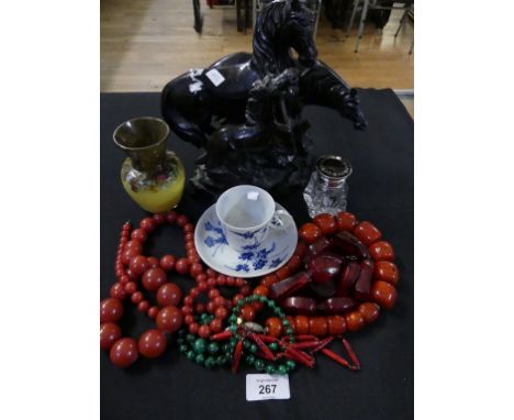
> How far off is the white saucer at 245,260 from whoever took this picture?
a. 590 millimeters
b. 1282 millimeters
a
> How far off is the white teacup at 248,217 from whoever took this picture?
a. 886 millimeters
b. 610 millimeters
b
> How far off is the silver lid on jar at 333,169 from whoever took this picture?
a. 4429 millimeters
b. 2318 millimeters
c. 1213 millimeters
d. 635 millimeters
d
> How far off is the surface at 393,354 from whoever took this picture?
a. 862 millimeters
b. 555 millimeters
b
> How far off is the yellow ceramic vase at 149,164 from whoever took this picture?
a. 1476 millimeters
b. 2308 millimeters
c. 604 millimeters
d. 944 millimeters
c
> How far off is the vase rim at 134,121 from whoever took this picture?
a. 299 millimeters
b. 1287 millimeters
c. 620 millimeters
c
